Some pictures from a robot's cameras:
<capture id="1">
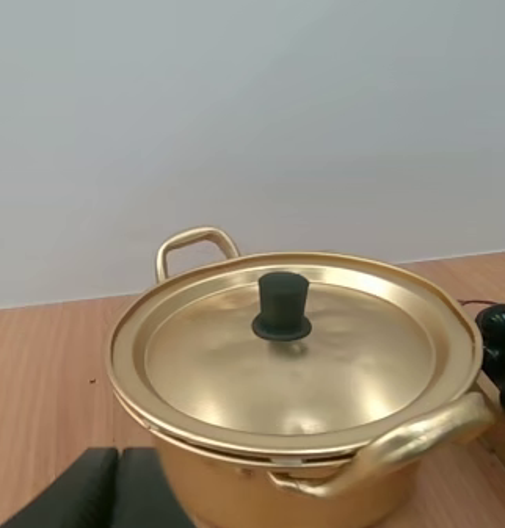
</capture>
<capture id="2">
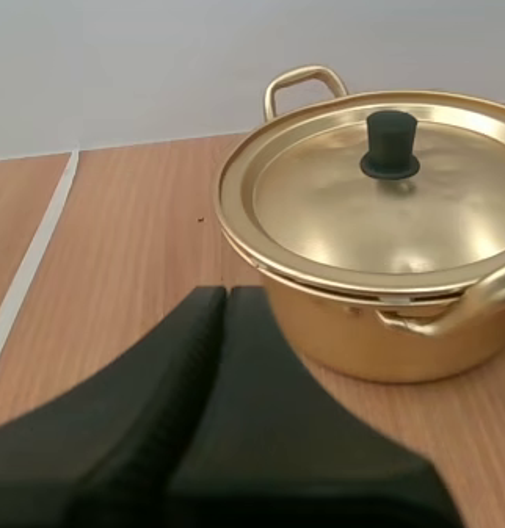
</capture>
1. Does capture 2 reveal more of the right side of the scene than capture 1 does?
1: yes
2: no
2
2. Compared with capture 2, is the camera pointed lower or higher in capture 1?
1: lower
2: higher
2
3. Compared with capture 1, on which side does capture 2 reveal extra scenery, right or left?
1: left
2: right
1
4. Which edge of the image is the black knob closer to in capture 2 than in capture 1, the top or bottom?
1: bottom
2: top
2
